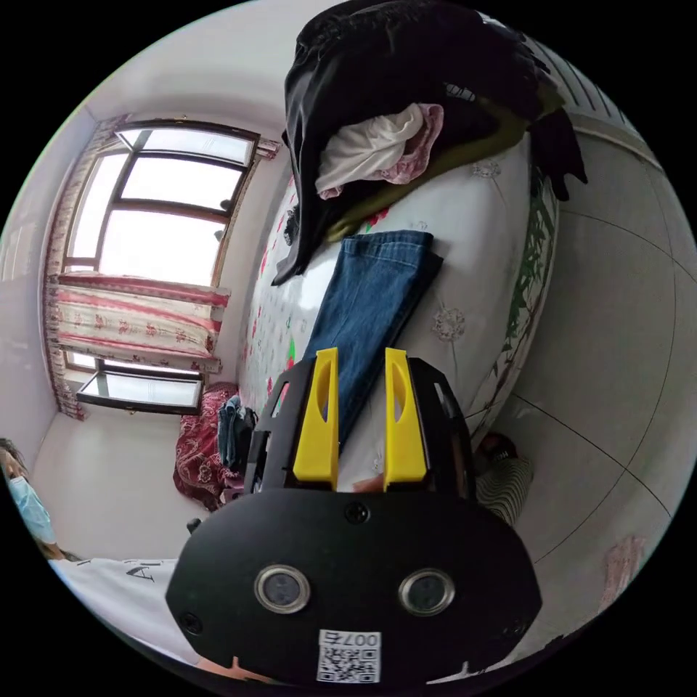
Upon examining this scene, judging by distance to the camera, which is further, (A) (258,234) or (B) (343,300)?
(A) (258,234)

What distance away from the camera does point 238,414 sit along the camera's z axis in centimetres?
97.9

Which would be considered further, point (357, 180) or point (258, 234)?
point (258, 234)

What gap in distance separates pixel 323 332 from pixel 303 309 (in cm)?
19.1

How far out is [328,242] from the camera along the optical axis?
1.421ft

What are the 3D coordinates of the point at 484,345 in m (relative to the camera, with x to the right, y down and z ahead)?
(0.140, -0.011, 0.178)

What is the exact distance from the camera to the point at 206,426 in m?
1.525

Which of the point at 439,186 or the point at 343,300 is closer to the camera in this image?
the point at 439,186

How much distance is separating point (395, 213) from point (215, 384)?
235.2 cm

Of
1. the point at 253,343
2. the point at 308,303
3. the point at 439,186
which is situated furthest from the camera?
the point at 253,343

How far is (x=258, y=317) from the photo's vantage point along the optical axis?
126.5cm

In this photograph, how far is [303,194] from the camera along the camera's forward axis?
29.1 centimetres

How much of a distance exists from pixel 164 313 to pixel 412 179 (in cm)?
220.2

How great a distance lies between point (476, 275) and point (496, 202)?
8.8 centimetres

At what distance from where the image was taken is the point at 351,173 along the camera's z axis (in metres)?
0.216

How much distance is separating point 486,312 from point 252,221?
2.141m

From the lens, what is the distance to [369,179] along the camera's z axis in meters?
0.223

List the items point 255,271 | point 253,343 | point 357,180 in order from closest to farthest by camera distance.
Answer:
point 357,180 < point 253,343 < point 255,271

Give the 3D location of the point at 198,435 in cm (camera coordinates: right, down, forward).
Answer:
(-129.4, 70.0, 144.3)

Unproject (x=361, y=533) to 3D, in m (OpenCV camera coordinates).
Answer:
(0.004, 0.045, 0.040)

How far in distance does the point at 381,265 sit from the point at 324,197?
175 millimetres

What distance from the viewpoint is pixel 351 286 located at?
0.298m

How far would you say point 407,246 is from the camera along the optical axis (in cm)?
20.5
